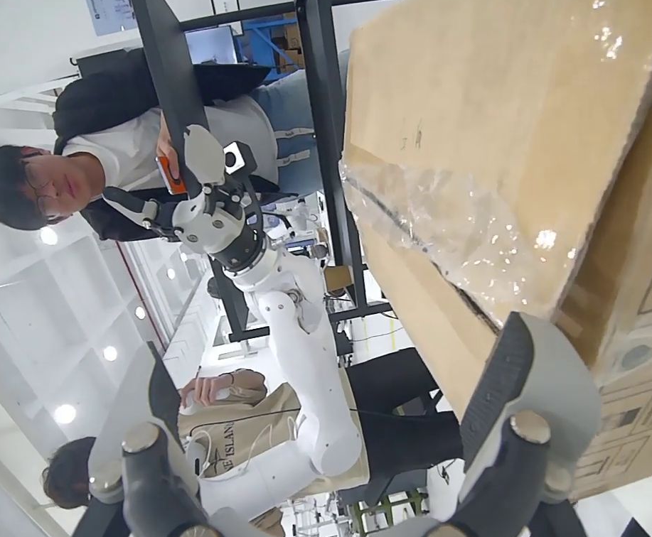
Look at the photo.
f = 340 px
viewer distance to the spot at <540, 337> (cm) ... 8
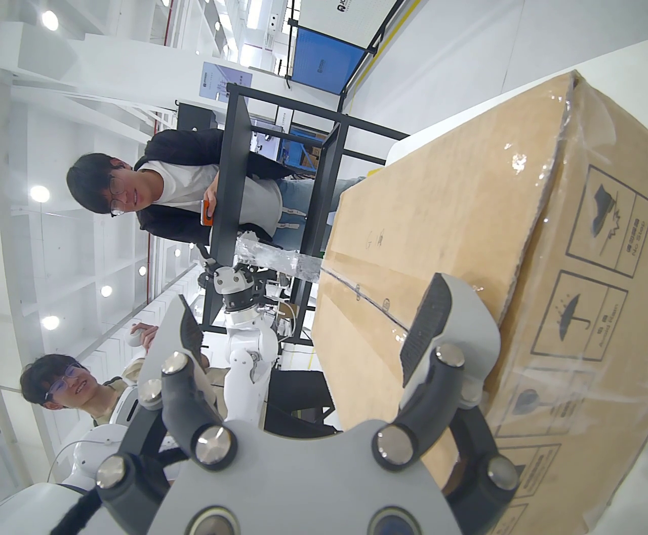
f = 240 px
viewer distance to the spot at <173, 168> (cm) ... 86
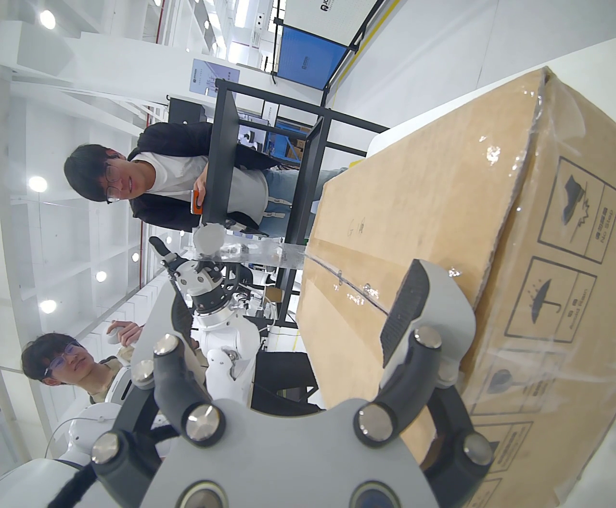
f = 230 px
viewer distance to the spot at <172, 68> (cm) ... 291
